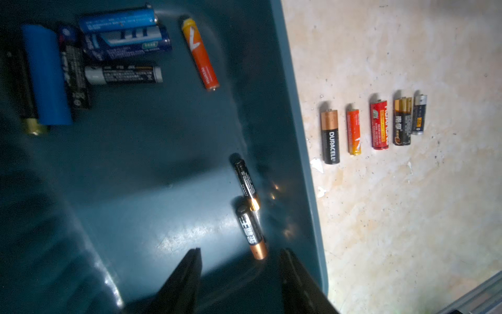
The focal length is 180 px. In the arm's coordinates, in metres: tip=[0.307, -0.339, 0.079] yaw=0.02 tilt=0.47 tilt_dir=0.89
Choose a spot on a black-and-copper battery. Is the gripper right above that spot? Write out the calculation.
Black-and-copper battery: at (248, 221)
Where the gripper would land: (223, 211)
Error right in the image ≈ 0.021 m
Error up in the image ≈ -0.007 m
Image right, in the arm's axes = (cos(yaw), sin(yaw)) = (cos(0.02), sin(0.02)) = (1.000, 0.020)
Image up, in the arm's axes = (-sin(yaw), cos(yaw)) = (-0.020, 1.000)
Move = error right * image right + error up * image up = 0.021 * (1.000, 0.020) + (-0.007) * (-0.020, 1.000) = (0.021, -0.007) m
Goal = tip + move = (0.307, -0.339) + (0.021, -0.007) = (0.328, -0.346) m
Length of the move = sqrt(0.021^2 + (-0.007)^2) = 0.022 m
Lined up (within 0.02 m)? 0.022 >= 0.02, so no
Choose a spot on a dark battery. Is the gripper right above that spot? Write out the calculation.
Dark battery: at (239, 165)
Where the gripper would land: (223, 211)
Error right in the image ≈ 0.014 m
Error up in the image ≈ 0.039 m
Image right, in the arm's axes = (cos(yaw), sin(yaw)) = (cos(0.02), sin(0.02)) = (1.000, 0.020)
Image up, in the arm's axes = (-sin(yaw), cos(yaw)) = (-0.020, 1.000)
Move = error right * image right + error up * image up = 0.014 * (1.000, 0.020) + 0.039 * (-0.020, 1.000) = (0.013, 0.039) m
Goal = tip + move = (0.307, -0.339) + (0.013, 0.039) = (0.320, -0.300) m
Length of the move = sqrt(0.013^2 + 0.039^2) = 0.041 m
Lined up (within 0.02 m)? 0.041 >= 0.02, so no
